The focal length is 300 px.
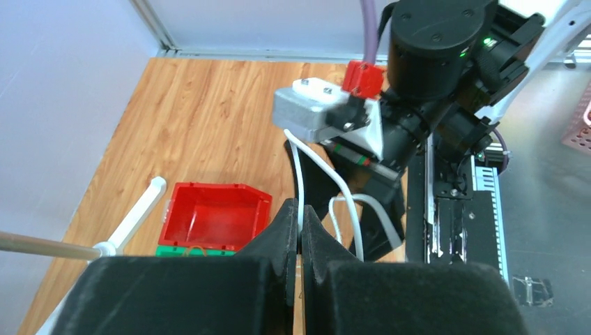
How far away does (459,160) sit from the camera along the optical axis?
57.3 centimetres

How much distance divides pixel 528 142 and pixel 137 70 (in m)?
0.946

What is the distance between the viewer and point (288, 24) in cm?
77.1

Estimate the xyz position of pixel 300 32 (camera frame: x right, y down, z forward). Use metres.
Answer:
(-0.002, -0.363, 0.790)

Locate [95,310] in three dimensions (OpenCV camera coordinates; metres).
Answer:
(-0.021, 0.014, 0.031)

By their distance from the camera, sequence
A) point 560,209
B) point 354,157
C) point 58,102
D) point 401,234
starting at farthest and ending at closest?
point 58,102 → point 560,209 → point 401,234 → point 354,157

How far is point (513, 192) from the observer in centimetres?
56.0

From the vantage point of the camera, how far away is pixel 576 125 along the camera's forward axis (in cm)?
54.0

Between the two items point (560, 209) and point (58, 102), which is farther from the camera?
point (58, 102)

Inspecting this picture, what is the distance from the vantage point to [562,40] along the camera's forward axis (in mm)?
363

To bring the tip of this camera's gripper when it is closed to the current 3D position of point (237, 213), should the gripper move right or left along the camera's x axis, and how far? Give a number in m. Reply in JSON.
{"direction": "left", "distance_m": 0.129}

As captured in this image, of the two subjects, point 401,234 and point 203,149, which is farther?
point 203,149

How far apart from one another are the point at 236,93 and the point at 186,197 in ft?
0.972

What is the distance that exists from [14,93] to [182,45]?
46.2 cm

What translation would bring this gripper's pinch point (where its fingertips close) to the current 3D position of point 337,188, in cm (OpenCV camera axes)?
(3.7, -0.1, 14.8)

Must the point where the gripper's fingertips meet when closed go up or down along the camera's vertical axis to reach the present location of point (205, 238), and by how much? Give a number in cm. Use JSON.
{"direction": "down", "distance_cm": 11.6}

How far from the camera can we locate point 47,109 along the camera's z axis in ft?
1.911

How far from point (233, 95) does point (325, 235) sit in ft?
2.300

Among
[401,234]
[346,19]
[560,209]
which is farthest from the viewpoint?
[346,19]

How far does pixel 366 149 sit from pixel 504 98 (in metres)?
0.322

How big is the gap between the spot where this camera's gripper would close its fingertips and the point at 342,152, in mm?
92

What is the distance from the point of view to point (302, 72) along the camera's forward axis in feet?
2.456

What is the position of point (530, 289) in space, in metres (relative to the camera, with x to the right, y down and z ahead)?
(0.378, 0.196, 0.489)

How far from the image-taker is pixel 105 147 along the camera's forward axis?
0.726 meters

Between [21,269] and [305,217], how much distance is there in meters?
0.715

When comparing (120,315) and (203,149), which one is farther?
(203,149)

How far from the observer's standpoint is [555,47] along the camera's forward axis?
37.3 cm
